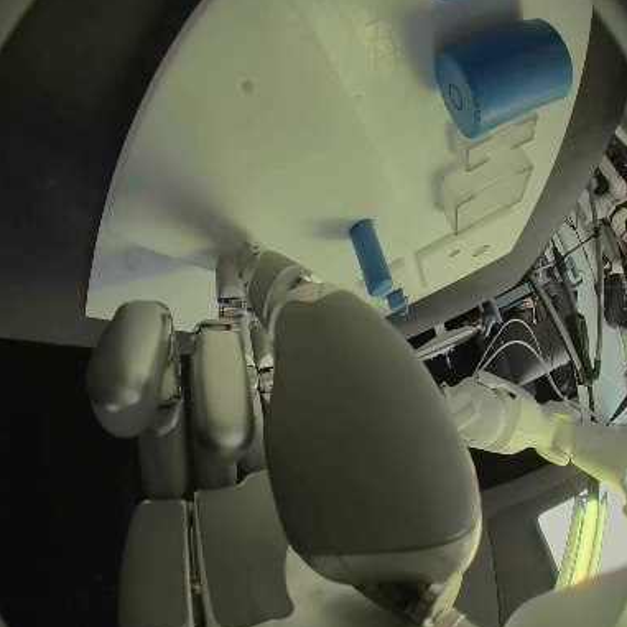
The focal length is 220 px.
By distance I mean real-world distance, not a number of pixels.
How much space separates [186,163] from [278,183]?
5.0cm

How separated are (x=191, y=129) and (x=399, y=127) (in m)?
0.105

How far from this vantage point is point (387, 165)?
0.124 meters

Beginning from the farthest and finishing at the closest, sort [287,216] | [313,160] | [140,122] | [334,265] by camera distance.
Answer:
[334,265]
[287,216]
[313,160]
[140,122]

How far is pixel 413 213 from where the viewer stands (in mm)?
165

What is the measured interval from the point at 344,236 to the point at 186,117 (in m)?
0.126

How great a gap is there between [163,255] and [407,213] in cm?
18.4

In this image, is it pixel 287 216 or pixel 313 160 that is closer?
pixel 313 160

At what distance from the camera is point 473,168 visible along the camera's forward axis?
0.119 meters

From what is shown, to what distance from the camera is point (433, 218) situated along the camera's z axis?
6.81 inches

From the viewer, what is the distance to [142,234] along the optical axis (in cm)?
10.9

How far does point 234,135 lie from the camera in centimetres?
8.8

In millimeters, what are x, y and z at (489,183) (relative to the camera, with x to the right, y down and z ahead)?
(131, -80, 126)

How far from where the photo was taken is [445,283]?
1.018 feet

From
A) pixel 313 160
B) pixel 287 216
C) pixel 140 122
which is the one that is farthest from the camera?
pixel 287 216

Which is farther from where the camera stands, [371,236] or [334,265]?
[334,265]

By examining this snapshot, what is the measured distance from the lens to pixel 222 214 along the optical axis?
12.2 centimetres

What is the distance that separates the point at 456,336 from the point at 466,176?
1633mm

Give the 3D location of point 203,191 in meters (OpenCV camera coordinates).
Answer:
(-0.059, -0.054, 0.105)

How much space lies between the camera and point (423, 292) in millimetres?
320

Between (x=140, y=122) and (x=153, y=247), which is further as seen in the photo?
(x=153, y=247)

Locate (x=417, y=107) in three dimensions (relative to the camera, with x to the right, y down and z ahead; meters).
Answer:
(0.056, -0.089, 0.093)

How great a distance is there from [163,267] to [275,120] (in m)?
0.115
